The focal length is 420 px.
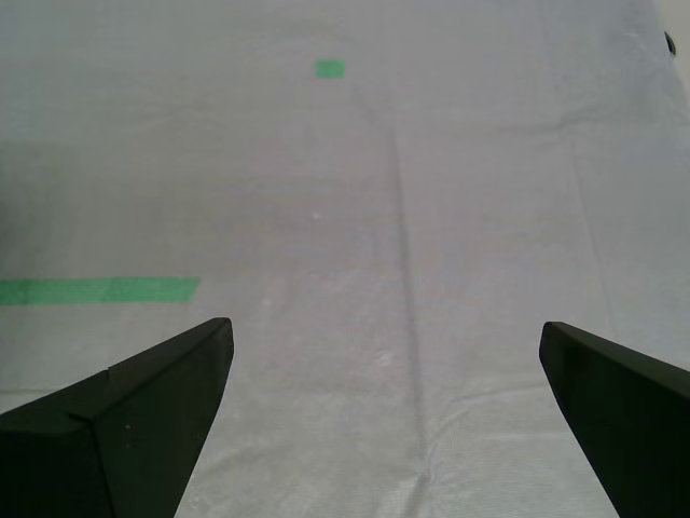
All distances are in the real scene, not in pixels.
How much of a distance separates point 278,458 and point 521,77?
15.79 inches

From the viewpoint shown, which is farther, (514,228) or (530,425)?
(514,228)

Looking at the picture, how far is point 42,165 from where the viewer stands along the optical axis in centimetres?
32.4

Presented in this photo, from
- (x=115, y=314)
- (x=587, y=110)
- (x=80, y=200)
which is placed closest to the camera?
(x=115, y=314)

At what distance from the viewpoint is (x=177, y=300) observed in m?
0.301

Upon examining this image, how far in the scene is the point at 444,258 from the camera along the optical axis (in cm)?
33.5

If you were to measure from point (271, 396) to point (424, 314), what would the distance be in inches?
4.97

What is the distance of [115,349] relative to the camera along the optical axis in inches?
11.26

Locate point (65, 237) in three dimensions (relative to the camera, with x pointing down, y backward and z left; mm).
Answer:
(-17, -308, 215)

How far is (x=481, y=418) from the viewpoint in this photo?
0.295 metres

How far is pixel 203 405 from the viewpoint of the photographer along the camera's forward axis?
89 millimetres

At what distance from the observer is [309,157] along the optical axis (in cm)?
35.3

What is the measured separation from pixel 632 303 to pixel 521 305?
9.6 cm

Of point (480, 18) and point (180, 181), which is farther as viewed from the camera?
point (480, 18)

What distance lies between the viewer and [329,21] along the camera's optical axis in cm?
40.5

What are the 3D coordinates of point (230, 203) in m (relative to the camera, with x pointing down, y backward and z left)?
(-0.046, -0.330, 0.097)

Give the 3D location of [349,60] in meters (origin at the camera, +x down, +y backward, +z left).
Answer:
(-0.189, -0.391, 0.003)

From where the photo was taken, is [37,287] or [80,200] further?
[80,200]

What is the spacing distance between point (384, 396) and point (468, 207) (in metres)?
0.172

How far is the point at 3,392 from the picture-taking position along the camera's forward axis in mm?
271

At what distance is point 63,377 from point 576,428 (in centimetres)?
31.0

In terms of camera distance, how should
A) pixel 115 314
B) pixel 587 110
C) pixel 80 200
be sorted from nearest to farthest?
pixel 115 314
pixel 80 200
pixel 587 110

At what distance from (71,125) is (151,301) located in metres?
0.169
